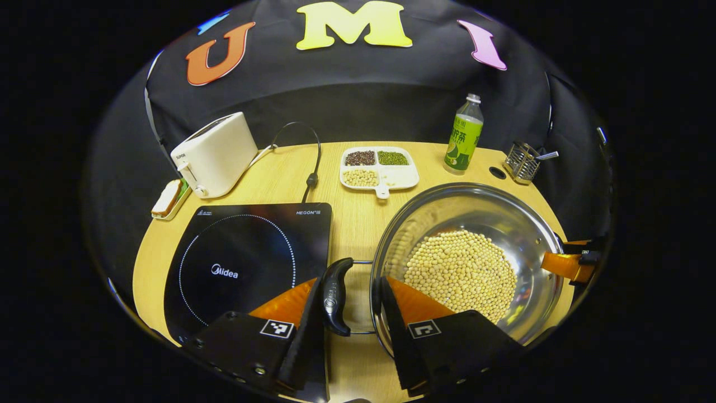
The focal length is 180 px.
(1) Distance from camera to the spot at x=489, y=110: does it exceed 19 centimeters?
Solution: yep
